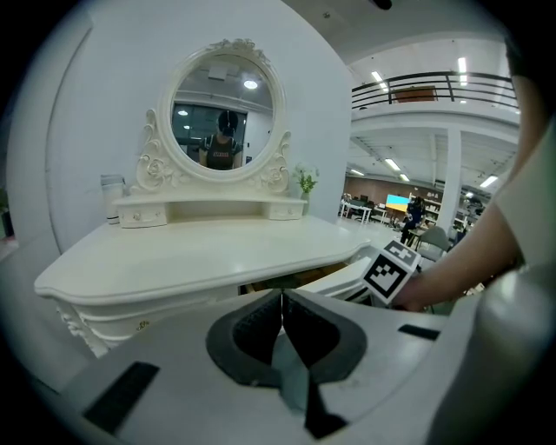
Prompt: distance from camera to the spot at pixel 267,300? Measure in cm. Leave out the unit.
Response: 8.6

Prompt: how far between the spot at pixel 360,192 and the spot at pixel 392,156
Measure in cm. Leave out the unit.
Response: 171.7

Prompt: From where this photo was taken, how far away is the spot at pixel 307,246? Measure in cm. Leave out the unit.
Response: 35.5

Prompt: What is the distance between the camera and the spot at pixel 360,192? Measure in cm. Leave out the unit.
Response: 436.2

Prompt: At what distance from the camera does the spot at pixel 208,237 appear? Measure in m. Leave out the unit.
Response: 0.331

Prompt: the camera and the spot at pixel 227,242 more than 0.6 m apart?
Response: no

